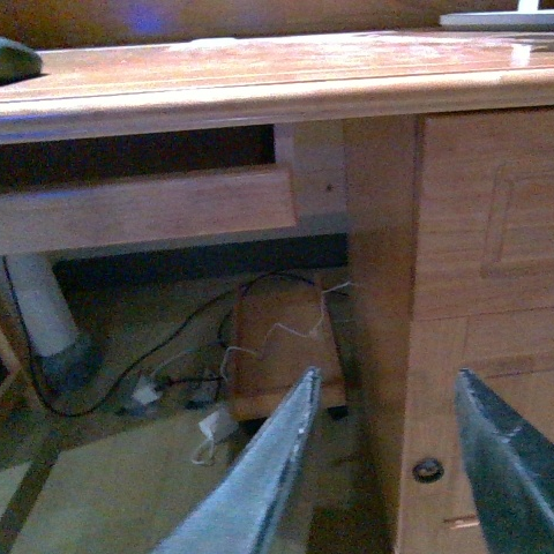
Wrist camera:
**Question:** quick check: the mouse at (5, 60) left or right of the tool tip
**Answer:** Left, no doubt.

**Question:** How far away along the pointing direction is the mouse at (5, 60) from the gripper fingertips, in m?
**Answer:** That'd be 0.301 m.

